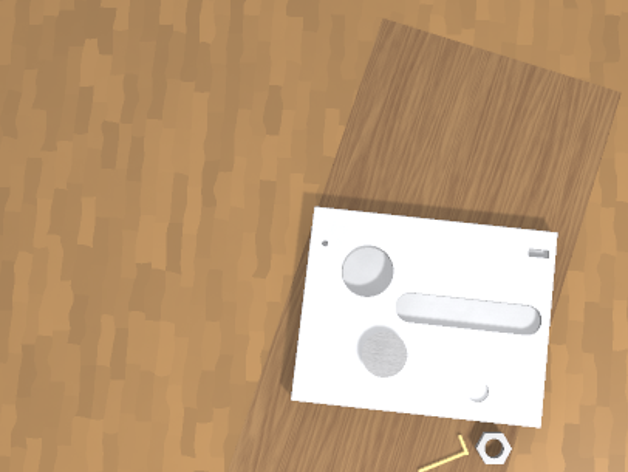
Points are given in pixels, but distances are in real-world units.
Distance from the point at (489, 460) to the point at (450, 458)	33 mm
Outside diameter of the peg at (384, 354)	38 mm
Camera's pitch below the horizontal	79 degrees
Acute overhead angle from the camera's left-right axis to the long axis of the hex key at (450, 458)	21 degrees
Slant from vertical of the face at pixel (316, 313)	90 degrees
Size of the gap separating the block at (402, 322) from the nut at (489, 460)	8 mm
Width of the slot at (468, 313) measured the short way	26 mm
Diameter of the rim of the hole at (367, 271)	45 mm
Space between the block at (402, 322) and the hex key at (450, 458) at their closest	14 mm
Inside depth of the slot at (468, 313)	9 mm
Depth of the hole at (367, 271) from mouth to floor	15 mm
